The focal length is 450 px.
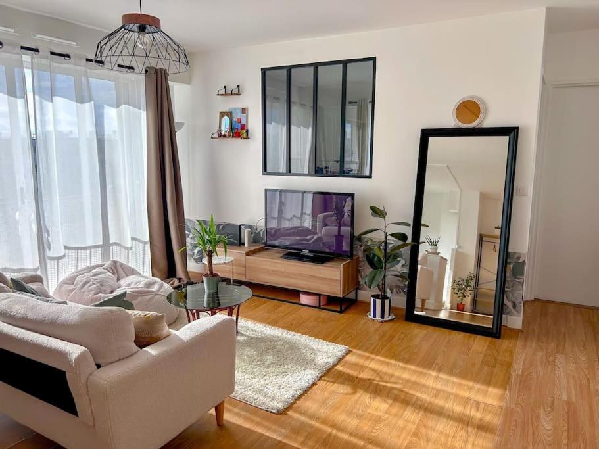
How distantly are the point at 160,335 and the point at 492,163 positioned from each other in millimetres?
2921

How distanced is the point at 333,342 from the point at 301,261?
3.25 feet

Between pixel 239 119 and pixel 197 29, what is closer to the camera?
pixel 197 29

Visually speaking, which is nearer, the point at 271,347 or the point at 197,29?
the point at 271,347

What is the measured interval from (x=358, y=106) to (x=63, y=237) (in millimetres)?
2938

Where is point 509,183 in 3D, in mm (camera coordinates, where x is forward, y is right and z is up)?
(3621, 1683, 326)

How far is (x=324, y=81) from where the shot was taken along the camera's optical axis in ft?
14.4

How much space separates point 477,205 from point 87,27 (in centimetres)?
383

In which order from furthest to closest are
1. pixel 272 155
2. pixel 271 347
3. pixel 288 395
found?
1. pixel 272 155
2. pixel 271 347
3. pixel 288 395

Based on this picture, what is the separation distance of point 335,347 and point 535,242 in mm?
2529

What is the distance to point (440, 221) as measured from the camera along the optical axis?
3.90 m

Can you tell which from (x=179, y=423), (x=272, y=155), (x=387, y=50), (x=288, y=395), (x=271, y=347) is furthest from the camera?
(x=272, y=155)

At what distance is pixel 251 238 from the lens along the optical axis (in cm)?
485

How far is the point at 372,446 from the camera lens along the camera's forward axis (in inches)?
91.1

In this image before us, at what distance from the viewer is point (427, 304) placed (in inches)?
157

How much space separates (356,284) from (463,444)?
7.19 ft

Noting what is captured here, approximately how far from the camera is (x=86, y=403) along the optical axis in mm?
1801

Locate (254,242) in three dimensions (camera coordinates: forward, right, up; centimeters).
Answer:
(503, -50, -20)

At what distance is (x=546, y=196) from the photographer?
178 inches

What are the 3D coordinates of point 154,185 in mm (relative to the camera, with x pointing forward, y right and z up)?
(4770, -1524, 409)

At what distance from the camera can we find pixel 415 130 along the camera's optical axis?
159 inches

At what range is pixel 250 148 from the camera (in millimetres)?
4938

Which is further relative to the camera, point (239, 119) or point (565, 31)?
point (239, 119)
